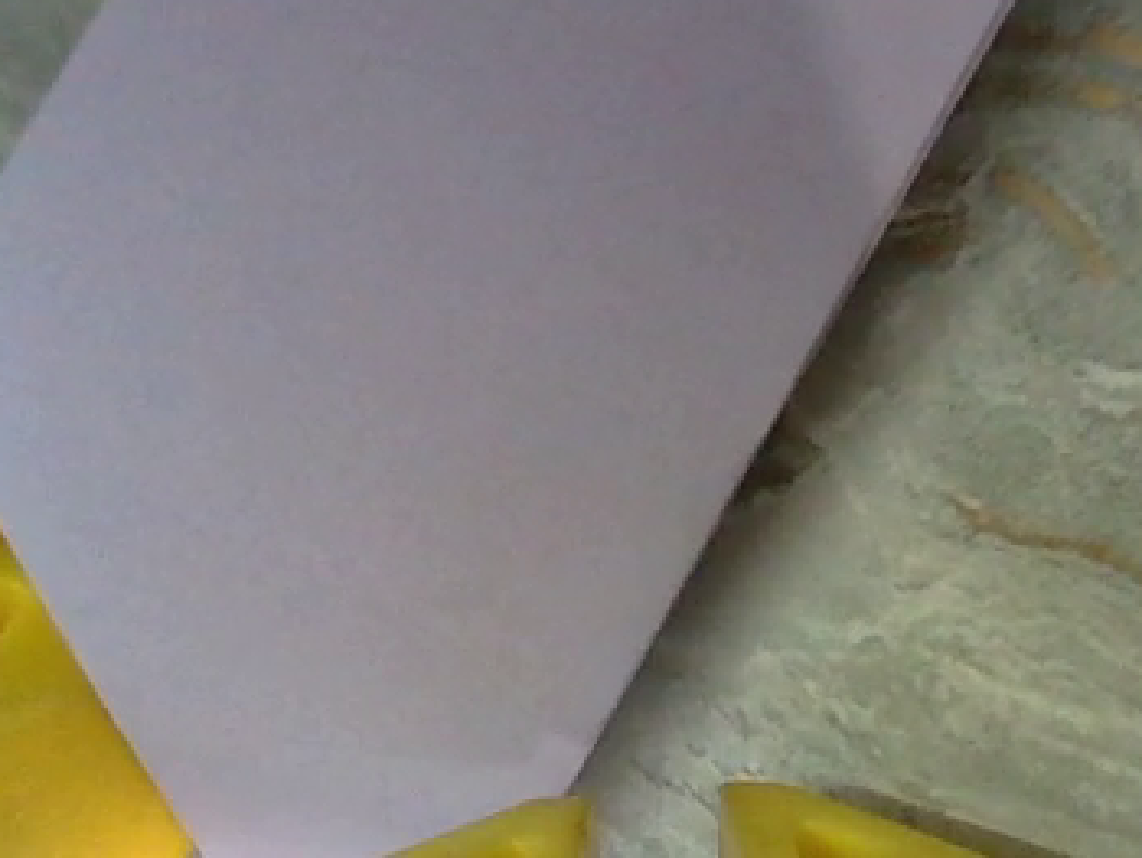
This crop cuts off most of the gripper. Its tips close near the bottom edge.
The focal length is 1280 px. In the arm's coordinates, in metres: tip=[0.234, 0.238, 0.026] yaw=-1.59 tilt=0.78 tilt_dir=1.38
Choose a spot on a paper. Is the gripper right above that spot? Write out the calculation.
Paper: pixel (363, 337)
Going straight down, the gripper lands at: (765, 779)
Gap right in the image: about -0.023 m
Gap up in the image: about 0.037 m
Image right, in the arm's axes = (cos(yaw), sin(yaw)) = (cos(-1.59), sin(-1.59)) = (-0.019, -1.000)
Image up, in the arm's axes = (-sin(yaw), cos(yaw)) = (1.000, -0.019)
Move = gap right * image right + gap up * image up = -0.023 * (-0.019, -1.000) + 0.037 * (1.000, -0.019) = (0.037, 0.022) m
Goal = tip + move = (0.234, 0.238) + (0.037, 0.022) = (0.271, 0.260) m
Length of the move = sqrt(0.037^2 + 0.022^2) = 0.043 m
Lined up (within 0.02 m)? 0.043 >= 0.02, so no
